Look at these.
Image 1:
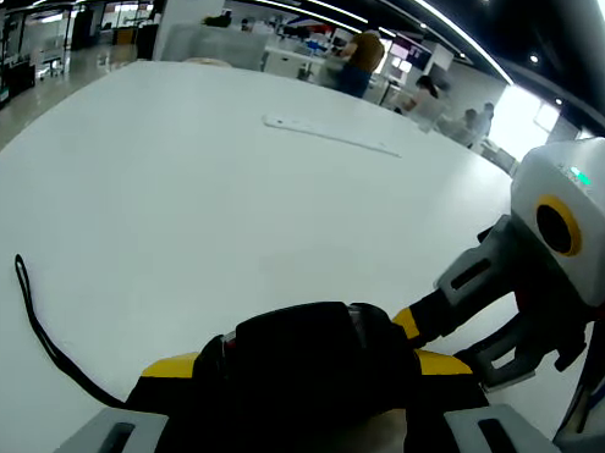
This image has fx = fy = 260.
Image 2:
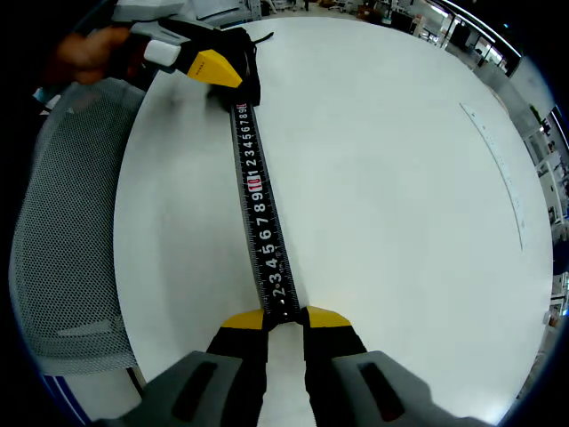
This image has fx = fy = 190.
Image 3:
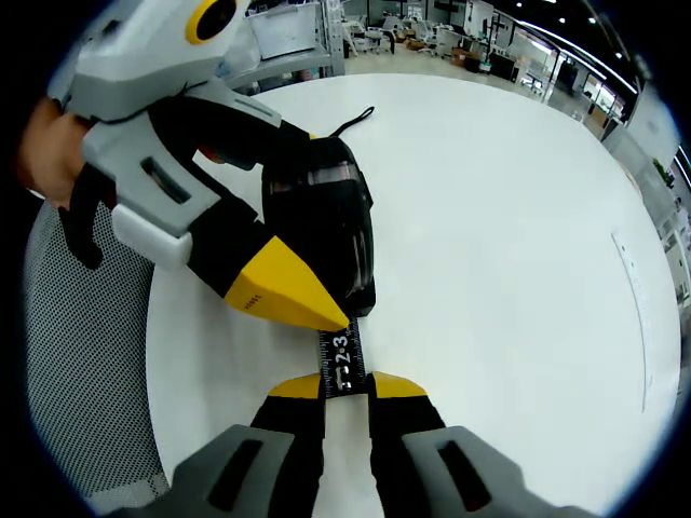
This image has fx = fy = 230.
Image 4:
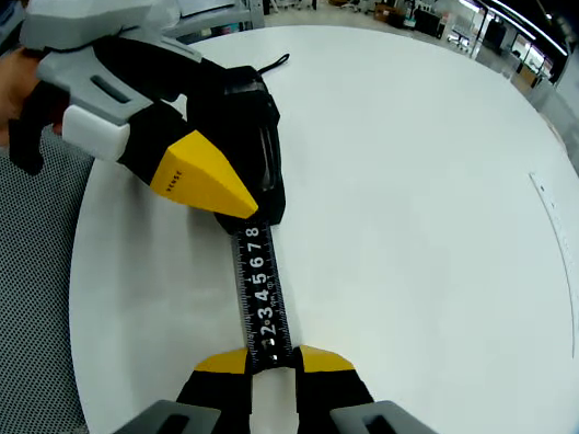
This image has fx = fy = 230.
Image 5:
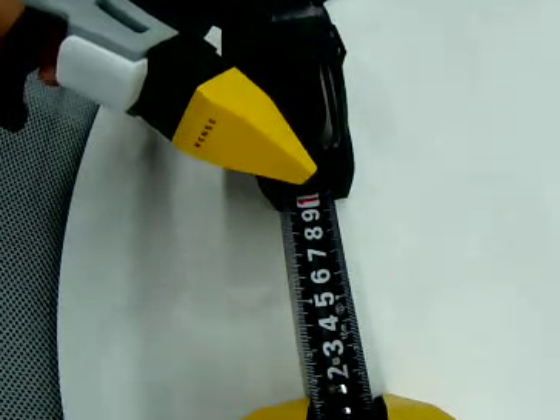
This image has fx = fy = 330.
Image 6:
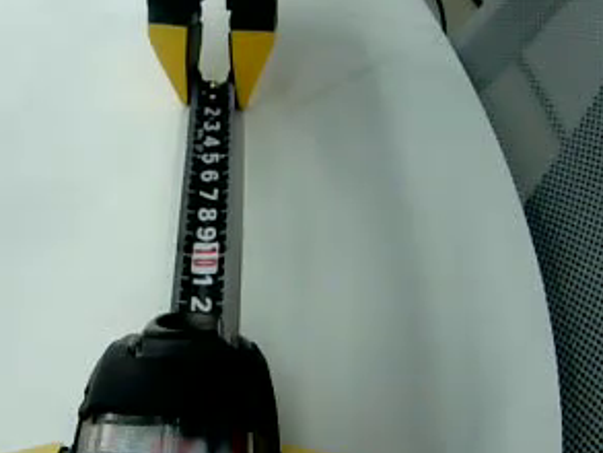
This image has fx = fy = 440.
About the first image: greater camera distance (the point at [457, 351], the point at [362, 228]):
the point at [362, 228]
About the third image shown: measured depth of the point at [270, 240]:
0.08 meters
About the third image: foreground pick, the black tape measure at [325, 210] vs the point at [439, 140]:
the black tape measure at [325, 210]
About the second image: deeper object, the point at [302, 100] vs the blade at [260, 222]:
the point at [302, 100]
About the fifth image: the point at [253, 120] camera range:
0.10 meters
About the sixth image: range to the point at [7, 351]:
0.14 meters
